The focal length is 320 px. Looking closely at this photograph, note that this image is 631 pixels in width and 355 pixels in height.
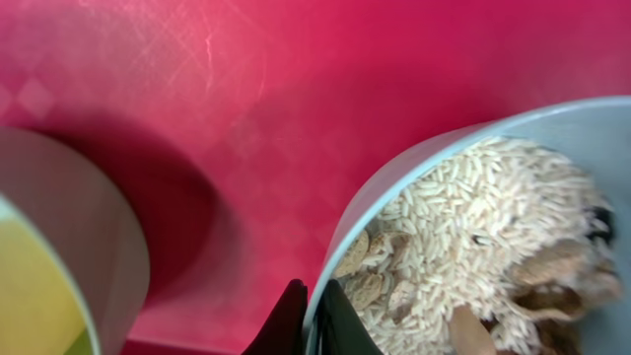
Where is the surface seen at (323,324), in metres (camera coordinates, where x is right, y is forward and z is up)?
(0.003, 0.074, -0.034)

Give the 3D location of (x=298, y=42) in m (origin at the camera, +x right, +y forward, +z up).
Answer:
(-0.004, 0.101, 0.042)

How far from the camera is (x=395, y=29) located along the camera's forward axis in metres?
0.097

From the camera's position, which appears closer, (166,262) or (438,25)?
(438,25)

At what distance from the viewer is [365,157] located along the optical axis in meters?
0.110

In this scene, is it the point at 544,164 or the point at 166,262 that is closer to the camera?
the point at 544,164

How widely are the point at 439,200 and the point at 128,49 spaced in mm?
118

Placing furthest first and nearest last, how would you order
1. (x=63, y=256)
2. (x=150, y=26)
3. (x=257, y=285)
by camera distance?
(x=257, y=285), (x=150, y=26), (x=63, y=256)

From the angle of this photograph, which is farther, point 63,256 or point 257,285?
point 257,285

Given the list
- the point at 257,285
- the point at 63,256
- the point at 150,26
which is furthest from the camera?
the point at 257,285

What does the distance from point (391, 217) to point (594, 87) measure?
0.073 meters

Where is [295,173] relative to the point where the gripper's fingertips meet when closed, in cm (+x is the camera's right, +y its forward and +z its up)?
(-0.6, 2.0, 3.6)

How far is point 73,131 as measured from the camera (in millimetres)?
119

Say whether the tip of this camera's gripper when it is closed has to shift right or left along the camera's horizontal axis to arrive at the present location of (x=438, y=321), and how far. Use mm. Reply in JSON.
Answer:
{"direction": "right", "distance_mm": 47}

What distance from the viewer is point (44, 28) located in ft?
0.353

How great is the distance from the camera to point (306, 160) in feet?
0.369

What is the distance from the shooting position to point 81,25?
10.6 centimetres

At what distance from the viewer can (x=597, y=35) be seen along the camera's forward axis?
0.092m

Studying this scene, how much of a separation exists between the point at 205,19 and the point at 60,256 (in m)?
0.079

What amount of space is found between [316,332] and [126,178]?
0.307 ft

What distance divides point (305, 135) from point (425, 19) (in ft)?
0.168

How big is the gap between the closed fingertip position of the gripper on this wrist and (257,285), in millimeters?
44

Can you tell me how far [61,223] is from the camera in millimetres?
85

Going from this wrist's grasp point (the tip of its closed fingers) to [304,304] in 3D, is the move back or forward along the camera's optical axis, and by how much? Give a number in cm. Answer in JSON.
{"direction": "back", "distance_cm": 1.7}

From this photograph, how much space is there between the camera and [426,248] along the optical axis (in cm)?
11.5

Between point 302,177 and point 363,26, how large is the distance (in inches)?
2.08

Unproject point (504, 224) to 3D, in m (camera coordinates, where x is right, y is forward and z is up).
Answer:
(0.067, 0.111, -0.017)
